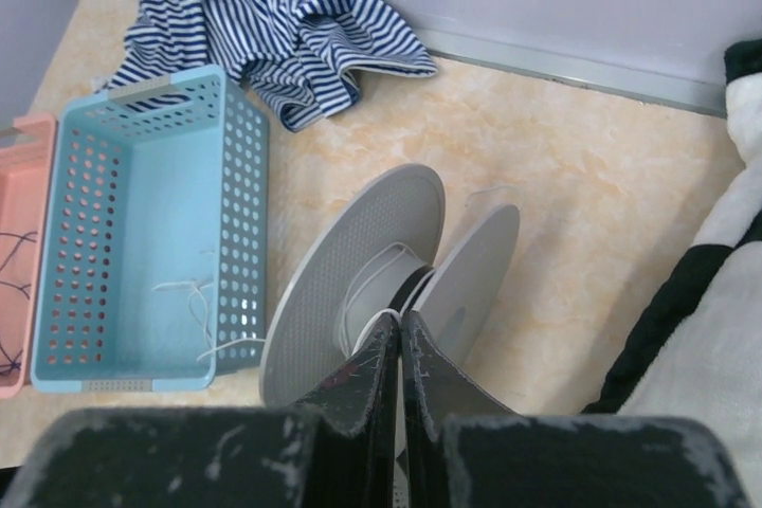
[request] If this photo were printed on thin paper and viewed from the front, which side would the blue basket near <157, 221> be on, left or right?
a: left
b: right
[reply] a
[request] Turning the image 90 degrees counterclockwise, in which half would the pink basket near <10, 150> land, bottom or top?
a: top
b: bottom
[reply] b
